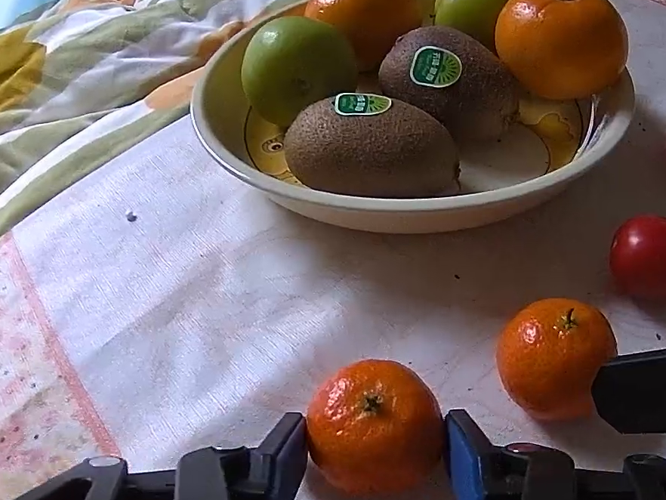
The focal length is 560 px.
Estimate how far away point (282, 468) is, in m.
0.115
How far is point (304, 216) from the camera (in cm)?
22.9
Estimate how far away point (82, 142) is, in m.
0.564
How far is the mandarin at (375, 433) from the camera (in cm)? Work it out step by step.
Actual size ~ 3.6 cm
Edges: (366, 359), (383, 494)
Apparent size = sqrt((383 - 366)**2 + (494 - 359)**2) = 136 px
Depth = focal length * actual size / apparent size = 560 * 3.6 / 136 = 14.8 cm
